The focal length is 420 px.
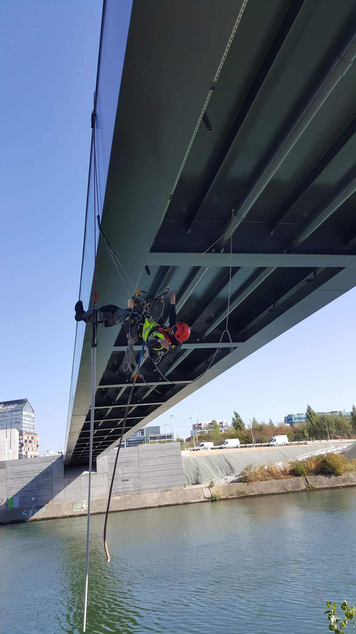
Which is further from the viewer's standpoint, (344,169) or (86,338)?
(86,338)

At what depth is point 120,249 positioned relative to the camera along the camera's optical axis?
5.31 m

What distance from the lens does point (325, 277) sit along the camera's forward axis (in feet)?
24.8

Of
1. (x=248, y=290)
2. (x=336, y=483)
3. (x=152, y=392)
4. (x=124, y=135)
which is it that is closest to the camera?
(x=124, y=135)

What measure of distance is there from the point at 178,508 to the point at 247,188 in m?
30.5

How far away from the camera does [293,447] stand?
5384 centimetres

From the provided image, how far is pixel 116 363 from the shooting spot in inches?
505

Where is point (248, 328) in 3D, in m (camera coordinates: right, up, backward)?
(1.70, -0.29, -10.20)

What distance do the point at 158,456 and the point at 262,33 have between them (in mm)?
36743

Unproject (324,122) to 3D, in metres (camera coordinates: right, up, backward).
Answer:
(1.68, 2.23, -4.87)

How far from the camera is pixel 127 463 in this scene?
36.4m

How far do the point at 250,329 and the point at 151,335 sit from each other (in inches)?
225

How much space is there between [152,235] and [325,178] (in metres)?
2.64

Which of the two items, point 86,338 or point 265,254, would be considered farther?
point 86,338

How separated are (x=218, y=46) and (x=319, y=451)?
55063 mm

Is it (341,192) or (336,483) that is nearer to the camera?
(341,192)

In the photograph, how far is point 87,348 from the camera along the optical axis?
874cm

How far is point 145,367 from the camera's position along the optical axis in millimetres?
13172

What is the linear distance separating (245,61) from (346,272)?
4291 millimetres

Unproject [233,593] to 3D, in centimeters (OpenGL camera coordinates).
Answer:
(141, -699, -1076)

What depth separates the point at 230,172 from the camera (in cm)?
549

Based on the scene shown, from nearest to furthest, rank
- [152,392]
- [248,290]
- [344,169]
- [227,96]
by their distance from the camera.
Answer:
[227,96] → [344,169] → [248,290] → [152,392]

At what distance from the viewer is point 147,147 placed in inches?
146
